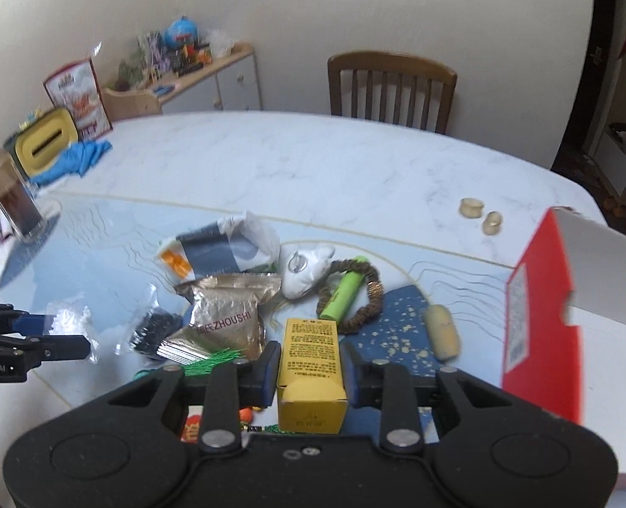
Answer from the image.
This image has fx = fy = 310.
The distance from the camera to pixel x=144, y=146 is 56.3 centimetres.
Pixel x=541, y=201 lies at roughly 38.9 centimetres from the camera.
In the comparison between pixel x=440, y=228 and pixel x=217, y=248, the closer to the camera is pixel x=217, y=248.
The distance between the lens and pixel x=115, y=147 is 59.5 centimetres.
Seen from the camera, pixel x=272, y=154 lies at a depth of 48.0 centimetres.
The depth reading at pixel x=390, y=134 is 51.5 centimetres.
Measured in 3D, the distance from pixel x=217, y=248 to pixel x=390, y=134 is 38.5 centimetres.
